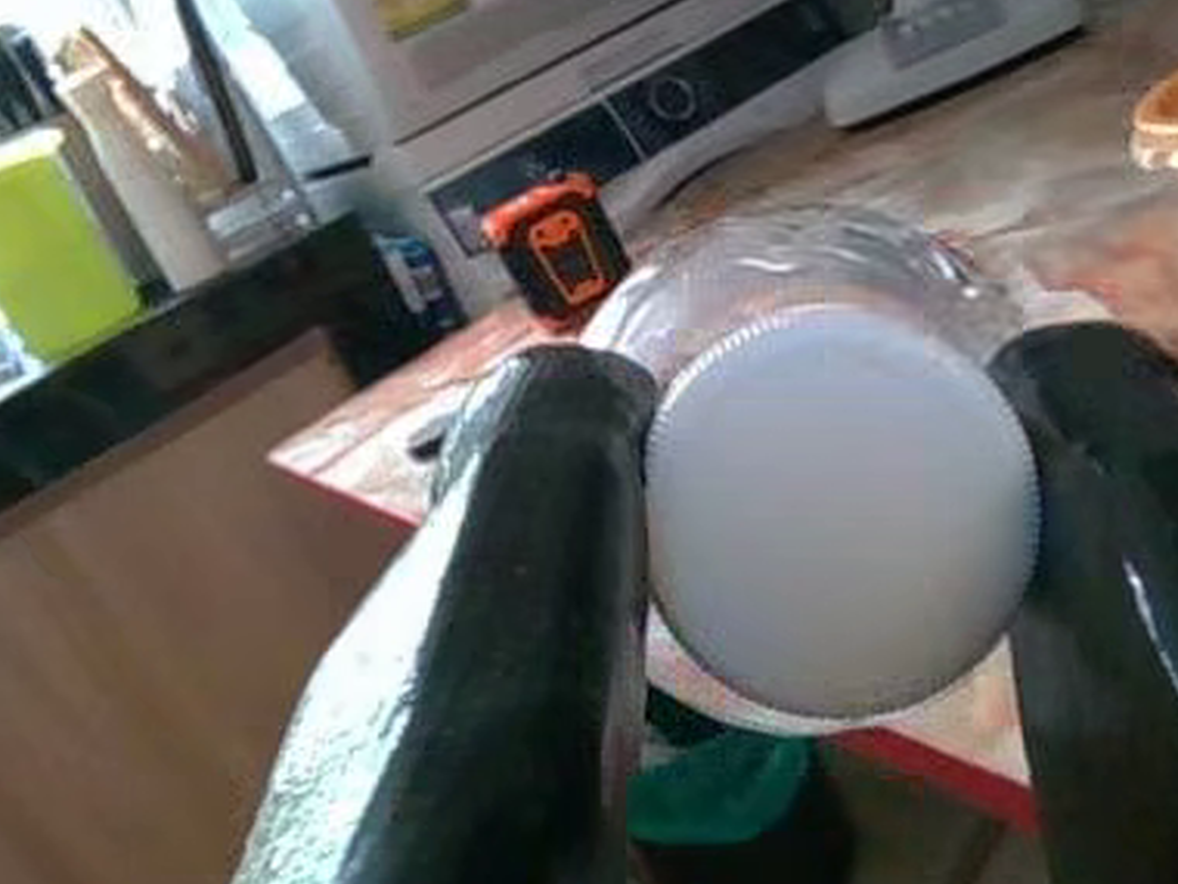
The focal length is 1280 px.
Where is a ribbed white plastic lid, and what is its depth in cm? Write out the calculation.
Position in the image: (838, 460)
Endpoints: (843, 308), (843, 718)
Apparent size = 718 - 308 = 410 px
Real size: about 2.9 cm
Depth = focal length * real size / apparent size = 1280 * 2.9 / 410 = 9.1 cm
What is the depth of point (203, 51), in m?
1.23
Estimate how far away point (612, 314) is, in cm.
13.8
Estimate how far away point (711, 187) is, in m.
1.17
